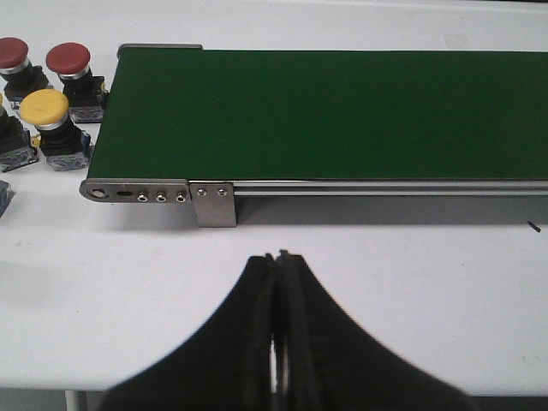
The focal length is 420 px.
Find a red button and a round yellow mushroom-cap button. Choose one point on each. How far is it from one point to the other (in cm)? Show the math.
Red button: pixel (67, 57), depth ≈ 37.9 cm
Round yellow mushroom-cap button: pixel (44, 107), depth ≈ 34.6 cm
Gap in the image plane ≈ 5.1 cm
Depth gap = 37.9 - 34.6 = 3.3 cm
Total distance = sqrt(gap in the image plane^2 + depth gap^2) = sqrt(5.1^2 + 3.3^2) = 6.1 cm
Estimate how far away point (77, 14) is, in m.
0.532
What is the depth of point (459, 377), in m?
0.313
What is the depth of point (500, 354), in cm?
32.2
